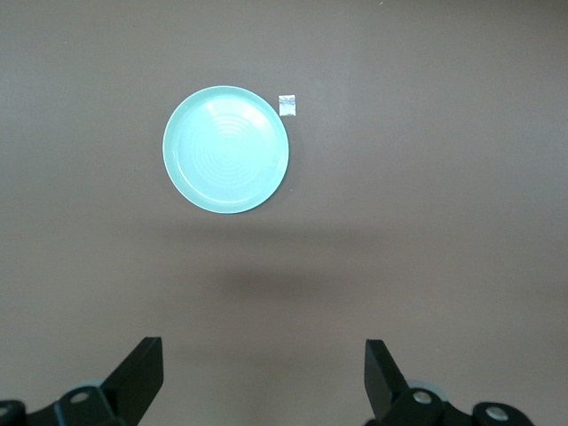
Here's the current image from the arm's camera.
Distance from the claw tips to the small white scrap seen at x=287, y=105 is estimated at 16.2 inches.
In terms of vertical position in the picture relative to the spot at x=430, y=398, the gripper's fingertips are further up.
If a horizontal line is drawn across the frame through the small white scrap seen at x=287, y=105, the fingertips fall below it.
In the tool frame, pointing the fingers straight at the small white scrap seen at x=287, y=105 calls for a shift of 0.5 inches to the right and 7.7 inches up.
